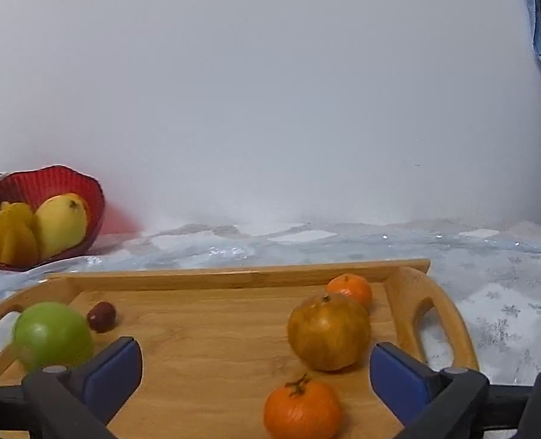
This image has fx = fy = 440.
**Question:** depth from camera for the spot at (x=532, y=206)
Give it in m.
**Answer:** 0.664m

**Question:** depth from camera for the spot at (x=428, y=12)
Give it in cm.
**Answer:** 59.7cm

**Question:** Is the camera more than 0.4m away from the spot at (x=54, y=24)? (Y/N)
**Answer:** Y

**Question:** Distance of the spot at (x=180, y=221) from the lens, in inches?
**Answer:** 28.9in

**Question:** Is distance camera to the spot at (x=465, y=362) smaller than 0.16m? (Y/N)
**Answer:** N

